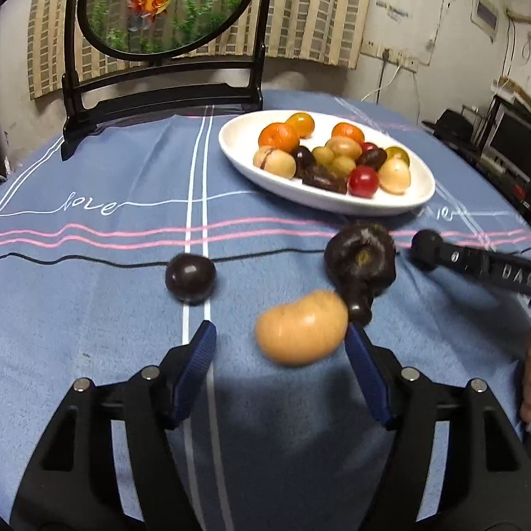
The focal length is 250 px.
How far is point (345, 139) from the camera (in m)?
0.27
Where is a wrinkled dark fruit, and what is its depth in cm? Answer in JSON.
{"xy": [361, 262], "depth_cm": 15.0}
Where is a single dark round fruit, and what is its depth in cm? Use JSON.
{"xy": [190, 278], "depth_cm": 13.2}
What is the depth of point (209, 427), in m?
0.10
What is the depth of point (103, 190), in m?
0.21
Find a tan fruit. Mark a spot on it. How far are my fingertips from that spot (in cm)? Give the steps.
Where the fingertips would meet: at (278, 324), depth ≈ 13.1 cm
Tan fruit: at (302, 327), depth ≈ 10.9 cm
Ahead = object depth - fingertip depth = 10.9 - 13.1 = -2.2 cm
Right of the fingertips ≈ 1.1 cm
Down from the fingertips ≈ -0.4 cm
Straight-line distance = √(ahead² + right² + down²) = √((-2.2)² + 1.1² + (-0.4)²) = 2.5 cm
